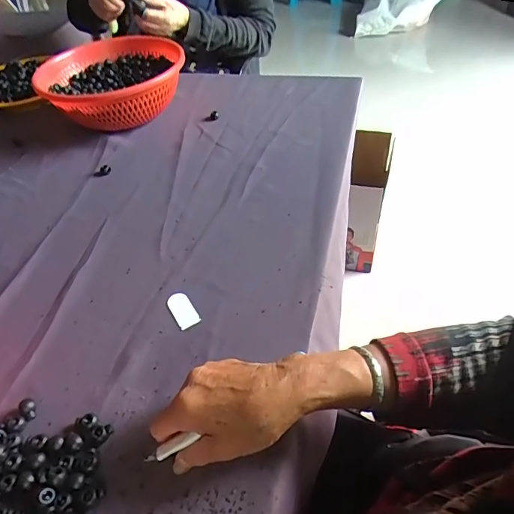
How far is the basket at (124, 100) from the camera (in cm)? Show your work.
Opposite edges: (31, 83), (178, 83)
Physical size ≈ 24.9 cm
Apparent size = 178 - 31 = 147 px
Focal length ≈ 420 px
Depth = focal length · physical size / apparent size = 420 · 24.9 / 147 = 71.1 cm
